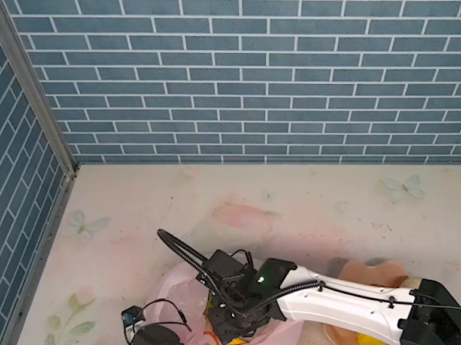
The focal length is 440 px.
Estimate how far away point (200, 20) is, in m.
0.95
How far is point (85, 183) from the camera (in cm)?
120.7
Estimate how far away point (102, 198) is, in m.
1.16
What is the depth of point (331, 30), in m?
0.96
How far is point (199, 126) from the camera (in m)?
1.18
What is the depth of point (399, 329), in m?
0.51
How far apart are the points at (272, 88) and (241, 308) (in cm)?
62.7
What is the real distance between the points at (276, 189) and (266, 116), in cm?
19.6
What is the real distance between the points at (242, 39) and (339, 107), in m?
0.30
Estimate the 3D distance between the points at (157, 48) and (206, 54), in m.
0.11
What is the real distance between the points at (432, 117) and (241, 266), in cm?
74.0
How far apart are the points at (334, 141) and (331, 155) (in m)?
0.06
